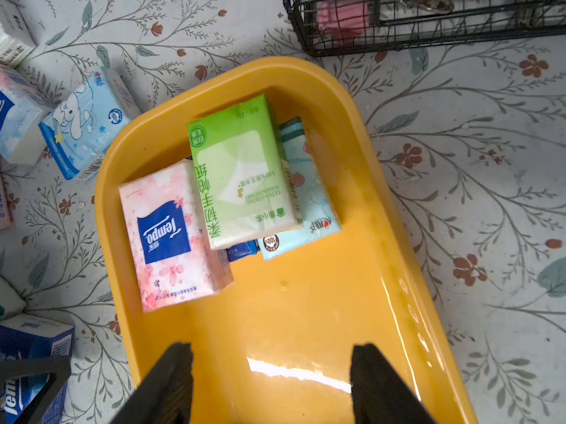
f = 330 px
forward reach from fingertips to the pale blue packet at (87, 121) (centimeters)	19
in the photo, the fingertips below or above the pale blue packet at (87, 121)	below
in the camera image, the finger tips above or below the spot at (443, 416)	above
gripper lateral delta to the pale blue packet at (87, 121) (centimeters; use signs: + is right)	-15
